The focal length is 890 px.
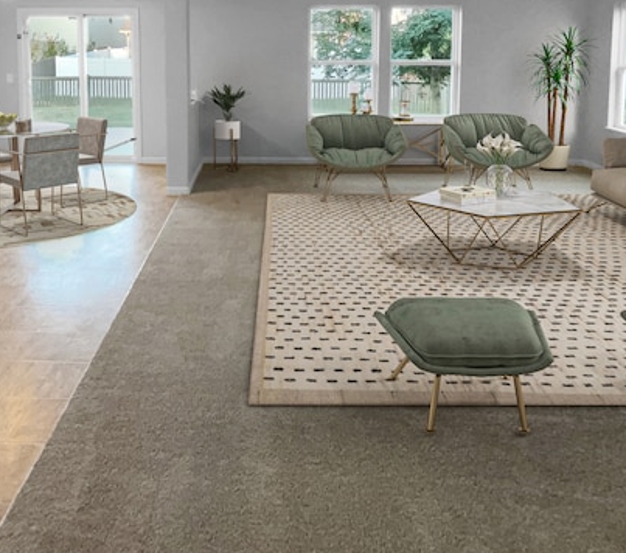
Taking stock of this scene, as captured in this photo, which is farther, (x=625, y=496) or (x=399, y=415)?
(x=399, y=415)

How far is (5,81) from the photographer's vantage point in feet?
34.9

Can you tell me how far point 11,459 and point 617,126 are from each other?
8.80 metres

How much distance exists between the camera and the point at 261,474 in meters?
3.14

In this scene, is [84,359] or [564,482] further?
[84,359]

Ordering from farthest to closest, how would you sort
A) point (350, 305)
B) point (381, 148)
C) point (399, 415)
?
point (381, 148) > point (350, 305) > point (399, 415)

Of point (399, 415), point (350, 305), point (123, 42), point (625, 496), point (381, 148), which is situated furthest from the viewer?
point (123, 42)

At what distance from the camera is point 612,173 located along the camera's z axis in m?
7.68

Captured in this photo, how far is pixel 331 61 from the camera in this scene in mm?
11001

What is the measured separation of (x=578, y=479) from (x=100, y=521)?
1623 mm

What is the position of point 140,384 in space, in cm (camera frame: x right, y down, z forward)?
(-76, 47, 390)

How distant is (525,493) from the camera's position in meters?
3.09

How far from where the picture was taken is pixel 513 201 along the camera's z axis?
247 inches

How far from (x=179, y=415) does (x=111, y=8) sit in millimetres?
8105

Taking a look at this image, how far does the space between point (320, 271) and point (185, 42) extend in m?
3.98

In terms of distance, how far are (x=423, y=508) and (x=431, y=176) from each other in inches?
301

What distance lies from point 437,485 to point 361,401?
711 mm

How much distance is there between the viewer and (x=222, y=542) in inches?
107

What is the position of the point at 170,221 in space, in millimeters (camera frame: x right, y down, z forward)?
(-1217, -469, 7497)

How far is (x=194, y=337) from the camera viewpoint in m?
4.53

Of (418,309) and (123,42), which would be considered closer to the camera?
(418,309)

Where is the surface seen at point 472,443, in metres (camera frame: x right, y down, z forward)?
(0.59, 0.62, 3.44)

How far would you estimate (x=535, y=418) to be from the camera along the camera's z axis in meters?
3.68
